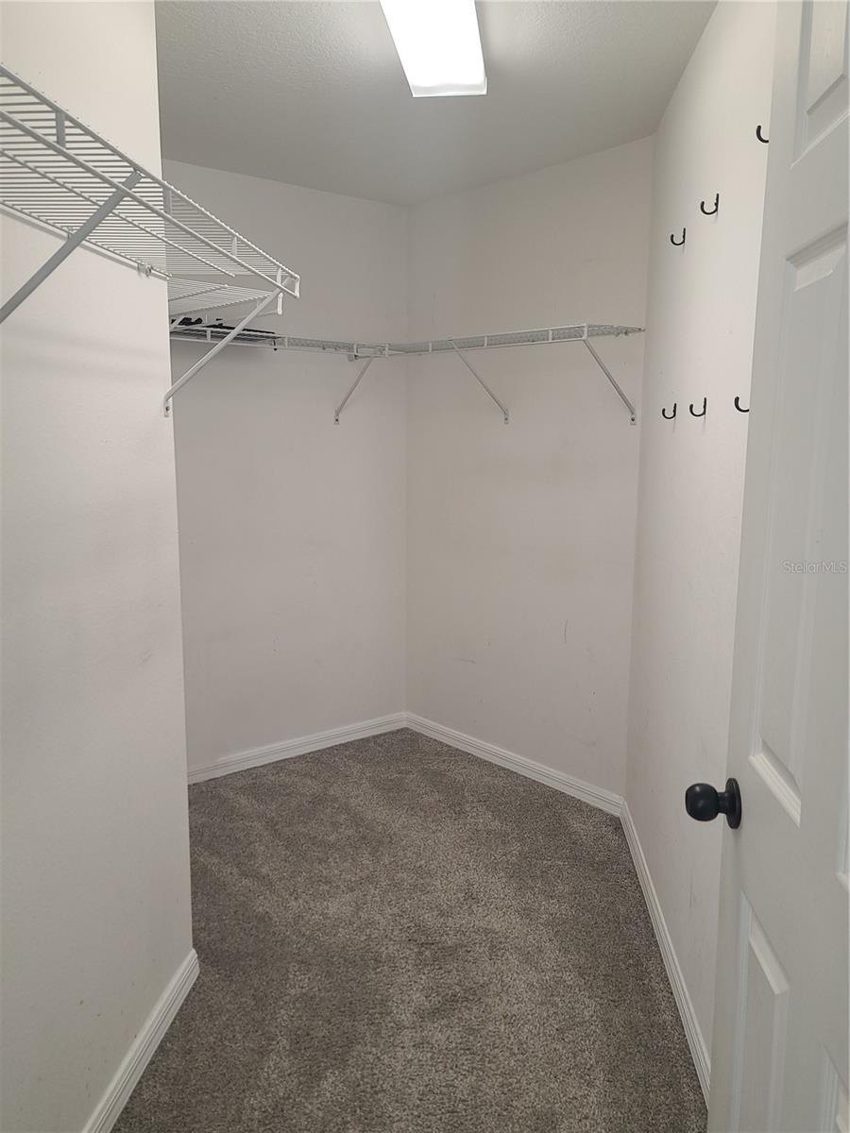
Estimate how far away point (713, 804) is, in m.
1.084
